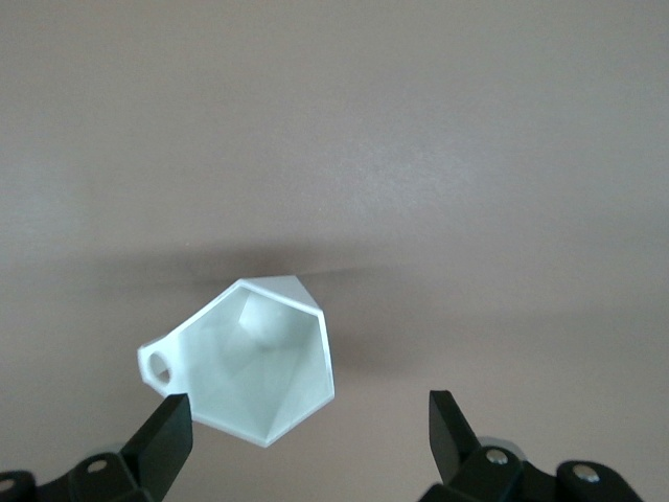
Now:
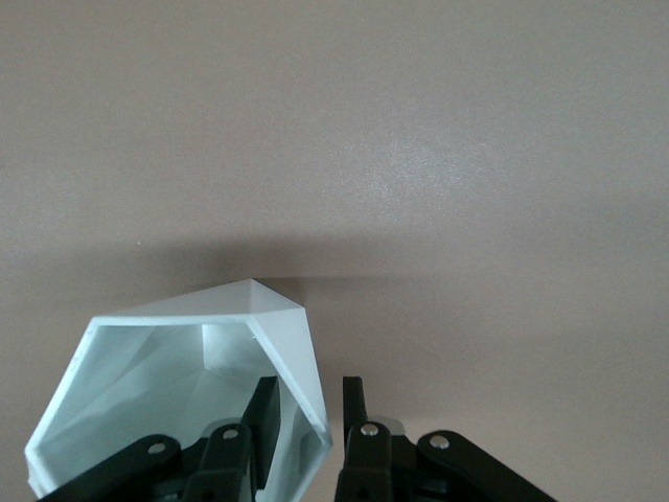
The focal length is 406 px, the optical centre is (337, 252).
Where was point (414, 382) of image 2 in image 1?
[381, 344]
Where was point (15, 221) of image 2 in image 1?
[98, 228]
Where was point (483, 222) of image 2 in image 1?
[429, 232]
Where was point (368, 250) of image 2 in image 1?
[349, 251]
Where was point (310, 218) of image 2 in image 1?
[309, 228]
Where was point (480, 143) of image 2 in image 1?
[427, 177]
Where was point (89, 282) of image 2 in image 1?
[150, 272]
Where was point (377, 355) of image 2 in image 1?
[356, 324]
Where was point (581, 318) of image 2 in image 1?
[498, 299]
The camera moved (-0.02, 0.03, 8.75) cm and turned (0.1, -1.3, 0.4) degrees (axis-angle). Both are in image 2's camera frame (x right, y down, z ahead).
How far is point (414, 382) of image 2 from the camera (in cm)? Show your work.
In image 1: (381, 344)
Lens distortion: small
With the camera's turn undone = (381, 344) rotated by (-0.1, 1.3, -0.4) degrees = (391, 345)
Disparity in y = 345 - 382 = -37 px
Pixels from centre = 345 - 252 = 93 px
Depth = (focal length * move down - pixels from centre * move ahead) / disparity = (406 * 0.03 - 93 * 8.75) / (-37) = (12.18 - 813.75) / (-37) = -801.57 / (-37) = 21.7 cm
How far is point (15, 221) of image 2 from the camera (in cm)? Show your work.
In image 1: (98, 228)
Lens distortion: small
With the camera's turn undone = (98, 228) rotated by (-0.1, 1.3, -0.4) degrees = (110, 231)
Disparity in x = 110 - 15 = 95 px
Pixels from centre = 110 - 337 = -227 px
Depth = (focal length * move right - pixels from centre * move ahead) / disparity = (406 * (-0.02) - (-227) * 8.75) / 95 = (-8.12 - (-1986.25)) / 95 = 1978.13 / 95 = 20.8 cm
